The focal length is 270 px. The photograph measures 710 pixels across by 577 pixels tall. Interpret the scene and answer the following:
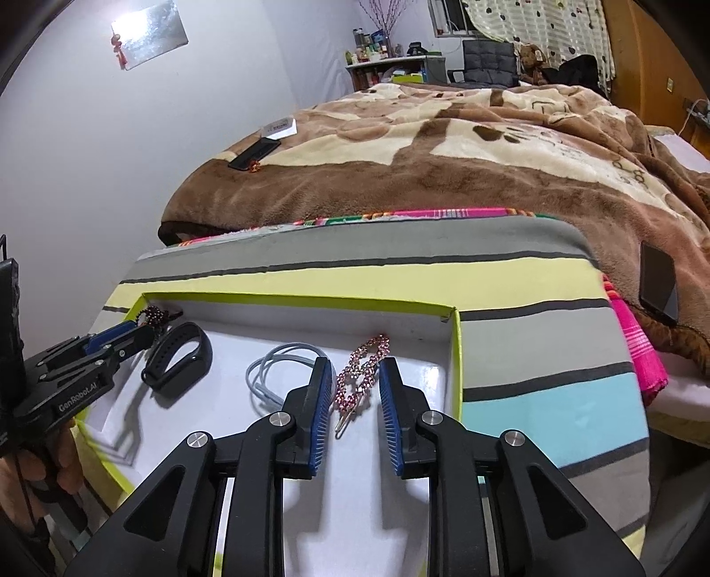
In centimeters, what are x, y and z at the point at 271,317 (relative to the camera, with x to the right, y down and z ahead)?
(-5.4, 1.2, 17.4)

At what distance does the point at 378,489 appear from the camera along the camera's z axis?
0.349 ft

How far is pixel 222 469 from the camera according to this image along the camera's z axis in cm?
6.2

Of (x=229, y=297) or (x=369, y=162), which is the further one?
(x=369, y=162)

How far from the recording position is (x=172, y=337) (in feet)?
0.610

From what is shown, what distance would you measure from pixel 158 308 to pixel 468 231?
28.4 centimetres

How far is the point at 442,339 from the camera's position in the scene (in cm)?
14.1

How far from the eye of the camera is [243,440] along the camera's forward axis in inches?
2.61

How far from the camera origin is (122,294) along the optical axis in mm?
288

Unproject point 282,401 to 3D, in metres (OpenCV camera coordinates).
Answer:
(-0.039, 0.056, 0.139)

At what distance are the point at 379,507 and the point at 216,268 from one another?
25.3 cm

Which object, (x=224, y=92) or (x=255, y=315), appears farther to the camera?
(x=224, y=92)

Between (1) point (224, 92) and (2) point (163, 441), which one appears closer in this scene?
(2) point (163, 441)

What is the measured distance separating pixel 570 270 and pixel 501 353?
9.8cm

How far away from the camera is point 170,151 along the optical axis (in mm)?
1052

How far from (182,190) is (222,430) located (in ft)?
2.442

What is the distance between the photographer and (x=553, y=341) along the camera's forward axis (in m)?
0.129
